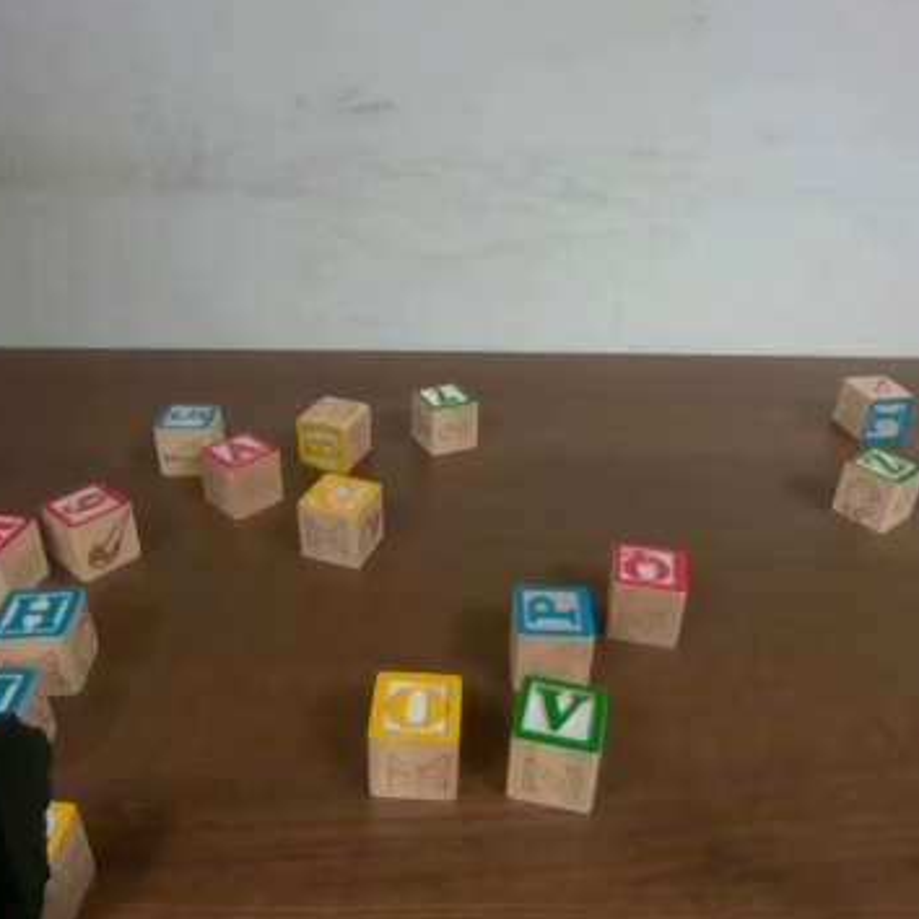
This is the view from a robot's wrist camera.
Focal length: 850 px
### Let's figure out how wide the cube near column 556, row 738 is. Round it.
0.03 m.

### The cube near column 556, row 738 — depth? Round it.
0.27 m.

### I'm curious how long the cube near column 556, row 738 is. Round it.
0.04 m.

